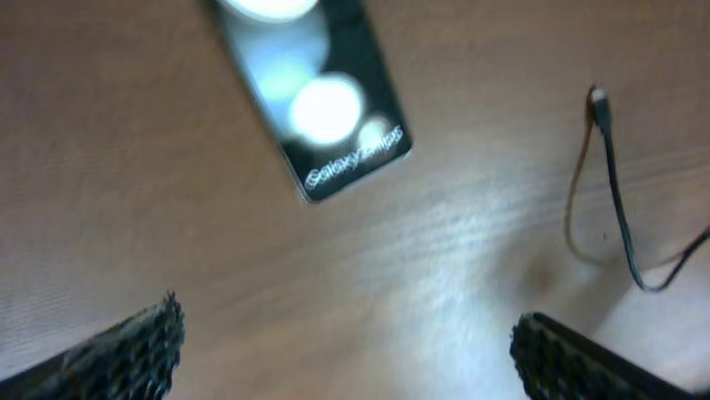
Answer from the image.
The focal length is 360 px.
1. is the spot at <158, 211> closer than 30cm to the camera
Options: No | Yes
Yes
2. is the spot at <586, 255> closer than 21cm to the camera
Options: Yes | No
No
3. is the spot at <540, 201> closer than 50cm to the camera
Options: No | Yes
Yes
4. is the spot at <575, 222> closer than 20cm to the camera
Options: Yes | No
No
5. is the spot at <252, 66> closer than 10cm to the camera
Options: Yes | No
No
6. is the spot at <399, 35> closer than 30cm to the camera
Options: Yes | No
Yes
